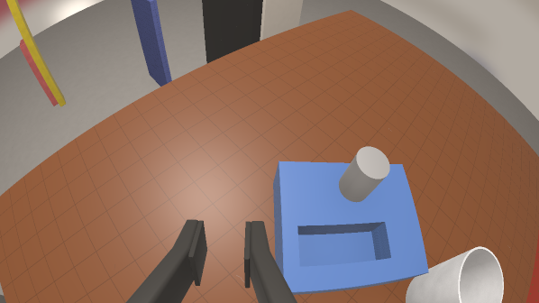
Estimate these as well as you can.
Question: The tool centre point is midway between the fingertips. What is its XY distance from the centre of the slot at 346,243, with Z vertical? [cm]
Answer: around 12.0 centimeters

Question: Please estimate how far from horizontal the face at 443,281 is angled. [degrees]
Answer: around 89°

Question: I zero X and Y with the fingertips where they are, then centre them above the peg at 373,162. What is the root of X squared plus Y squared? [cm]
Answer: around 16.4 centimeters

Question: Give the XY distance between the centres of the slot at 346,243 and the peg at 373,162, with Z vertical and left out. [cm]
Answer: around 6.9 centimeters

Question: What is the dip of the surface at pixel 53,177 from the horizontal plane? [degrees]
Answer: around 0°

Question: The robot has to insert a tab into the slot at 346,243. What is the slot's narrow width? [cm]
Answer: around 4.3 centimeters

